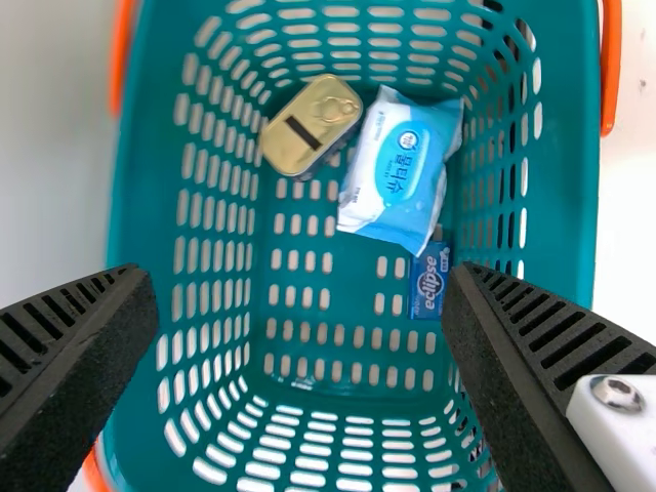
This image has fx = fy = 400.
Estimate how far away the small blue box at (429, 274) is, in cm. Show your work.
Actual span ~ 7.3 cm
Edges: (428, 318), (431, 240)
Span in the image = sqrt((431 - 428)**2 + (318 - 240)**2) = 78 px
Depth = focal length * actual span / span in the image = 400 * 7.3 / 78 = 37.4 cm
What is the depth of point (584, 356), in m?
0.075
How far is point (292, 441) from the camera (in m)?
0.330
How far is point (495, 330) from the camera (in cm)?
8.8
